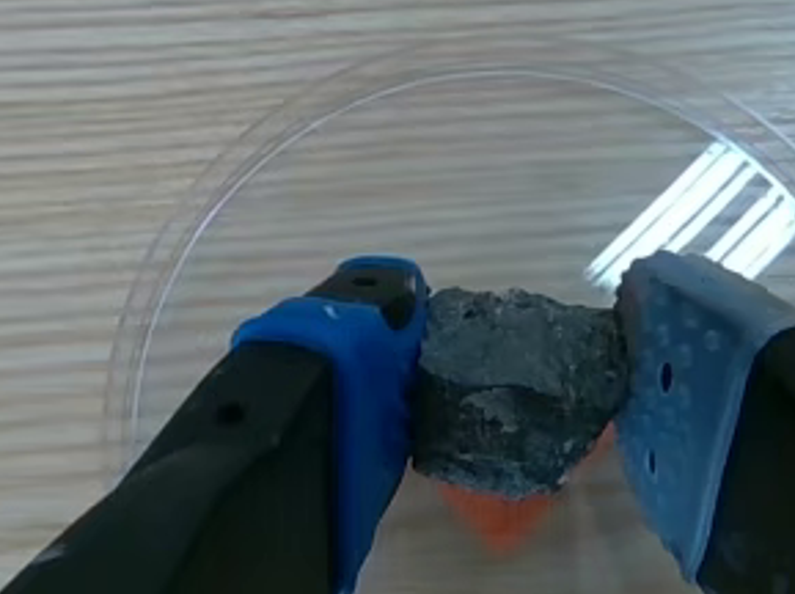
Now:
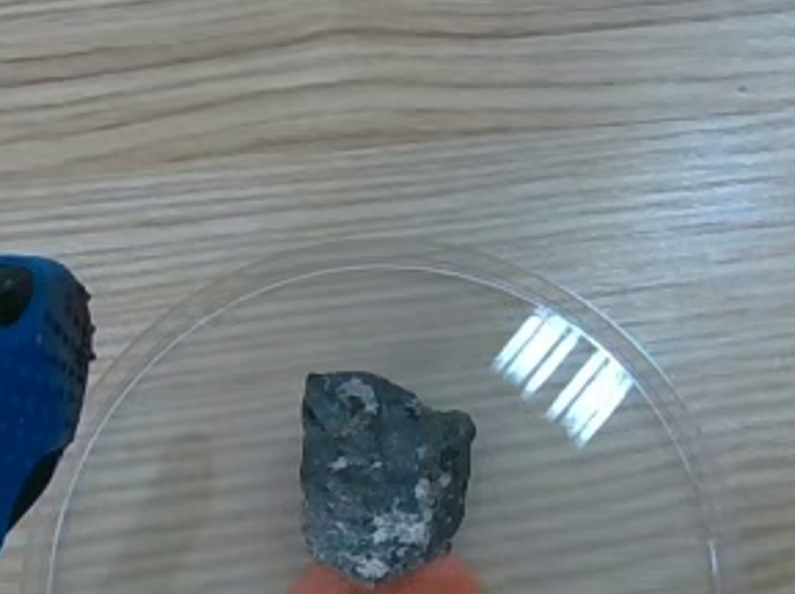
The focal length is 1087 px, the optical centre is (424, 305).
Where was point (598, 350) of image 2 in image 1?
[773, 186]
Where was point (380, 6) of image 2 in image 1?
out of view
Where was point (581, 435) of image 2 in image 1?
[745, 277]
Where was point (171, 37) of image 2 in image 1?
out of view
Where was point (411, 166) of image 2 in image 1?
out of view
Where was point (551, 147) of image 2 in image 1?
out of view
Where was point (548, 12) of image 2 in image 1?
out of view
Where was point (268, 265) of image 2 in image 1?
[396, 67]
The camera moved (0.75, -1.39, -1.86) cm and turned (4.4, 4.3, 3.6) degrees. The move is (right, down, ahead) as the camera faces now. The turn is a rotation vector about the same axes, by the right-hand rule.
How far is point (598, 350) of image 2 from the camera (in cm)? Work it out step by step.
In image 1: (773, 186)
Lens distortion: small
Without the rotation = (773, 186) rotated by (-4.4, -4.3, -3.6) degrees = (678, 253)
Disparity in y = 253 - 350 = -97 px
Pixels from centre = 253 - 305 = -52 px
Depth = (focal length * move down - pixels from centre * move ahead) / disparity = (1087 * (-1.39) - (-52) * (-1.86)) / (-97) = (-1510.93 - 96.72) / (-97) = -1607.65 / (-97) = 16.6 cm
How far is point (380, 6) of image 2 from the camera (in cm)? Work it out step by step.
In image 1: out of view, so can't triangulate
Estimated depth: about 17.8 cm
